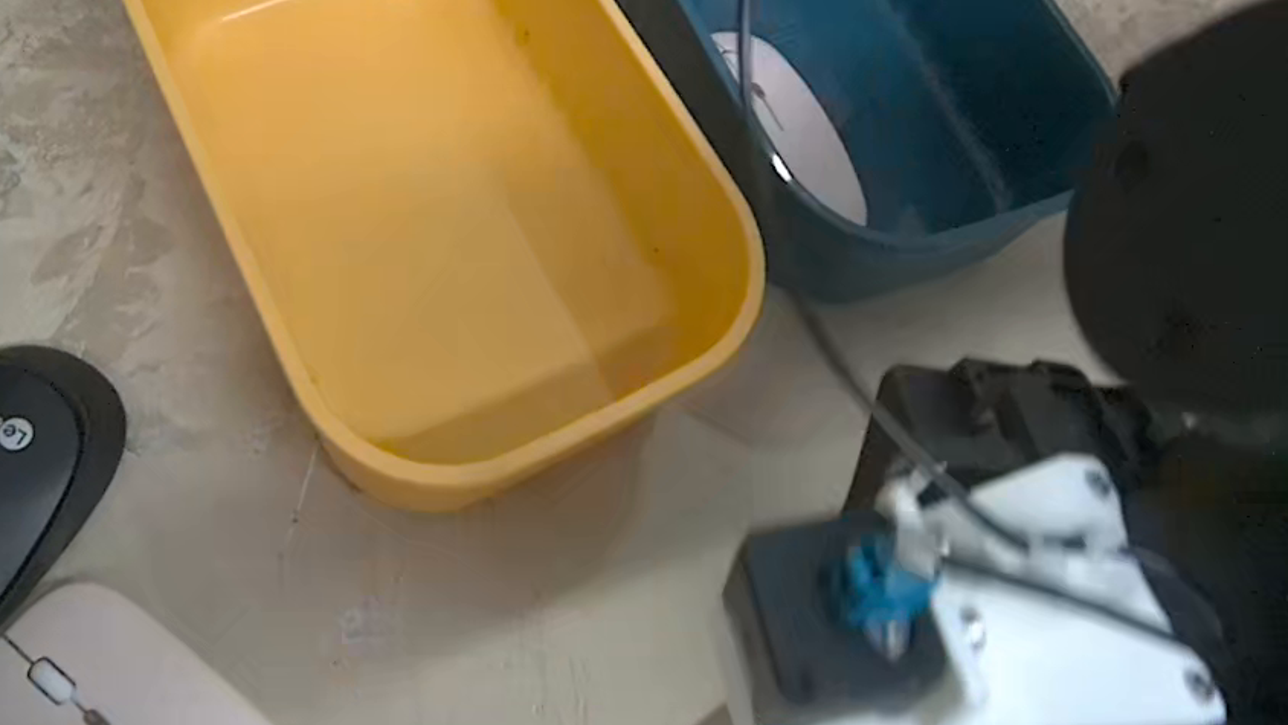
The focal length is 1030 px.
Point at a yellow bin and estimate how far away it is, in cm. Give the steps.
Position in the image: (476, 203)
Edges: (228, 235), (642, 47)
Size in pixels = √((642 − 228)² + (235 − 47)²) = 455 px
True size ≈ 16.4 cm
Depth = focal length × true size ÷ size in pixels = 1030 × 16.4 ÷ 455 = 37.1 cm
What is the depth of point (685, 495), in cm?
36.4
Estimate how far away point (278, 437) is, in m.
0.349
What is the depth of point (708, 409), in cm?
38.1
